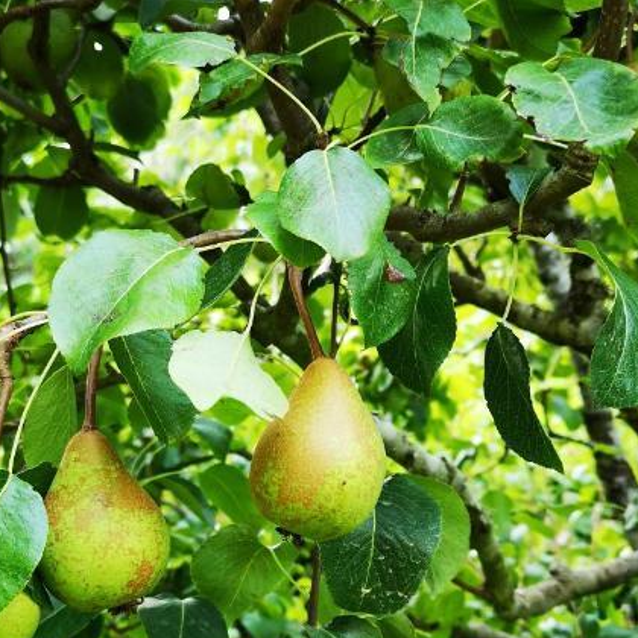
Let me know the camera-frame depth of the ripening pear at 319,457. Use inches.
28.2 in
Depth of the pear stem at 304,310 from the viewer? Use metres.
0.709 m
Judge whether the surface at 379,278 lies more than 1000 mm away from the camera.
no
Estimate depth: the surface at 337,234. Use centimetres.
61.3 cm
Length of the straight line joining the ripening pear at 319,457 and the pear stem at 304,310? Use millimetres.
65 mm
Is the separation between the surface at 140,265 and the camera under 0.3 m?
no
